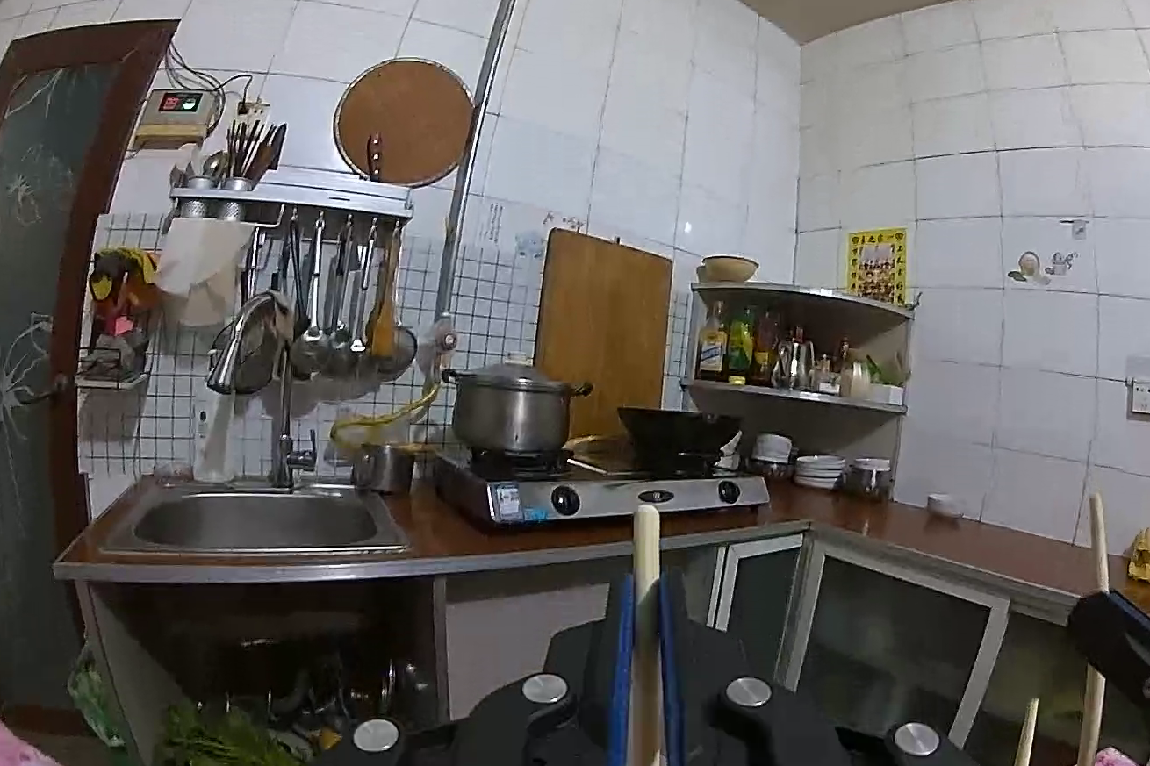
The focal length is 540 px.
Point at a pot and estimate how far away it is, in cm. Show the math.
Position in the image: (511, 406)
Edge pixels: (517, 363), (517, 453)
Apparent span = 453 - 363 = 90 px
Physical span ≈ 17.7 cm
Distance from the camera = focal length * physical span / apparent span = 540 * 17.7 / 90 = 106.2 cm
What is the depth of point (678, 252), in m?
1.67
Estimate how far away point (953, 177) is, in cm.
145.8
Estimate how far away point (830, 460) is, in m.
1.81
